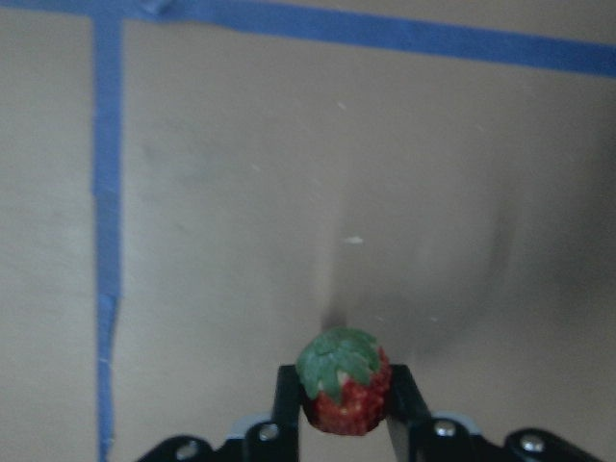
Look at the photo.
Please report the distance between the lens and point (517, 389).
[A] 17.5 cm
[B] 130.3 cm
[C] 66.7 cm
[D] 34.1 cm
[A]

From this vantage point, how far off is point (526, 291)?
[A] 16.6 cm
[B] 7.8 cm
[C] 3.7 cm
[A]

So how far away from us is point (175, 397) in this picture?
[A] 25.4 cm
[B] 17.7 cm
[B]

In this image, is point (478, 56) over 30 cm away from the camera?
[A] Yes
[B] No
[B]

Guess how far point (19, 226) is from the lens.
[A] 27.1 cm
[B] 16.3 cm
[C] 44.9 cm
[B]

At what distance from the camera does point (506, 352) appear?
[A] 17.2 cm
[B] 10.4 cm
[A]

